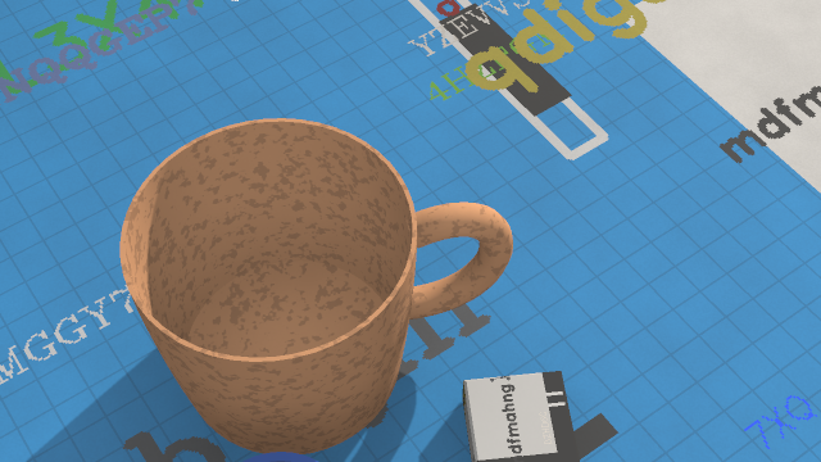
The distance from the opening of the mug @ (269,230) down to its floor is 2.5 in.
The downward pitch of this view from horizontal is 55 degrees.
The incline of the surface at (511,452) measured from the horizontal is 0 degrees.
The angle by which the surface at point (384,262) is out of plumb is 6 degrees.
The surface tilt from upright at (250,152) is 2 degrees.
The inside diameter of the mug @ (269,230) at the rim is 3.0 in.
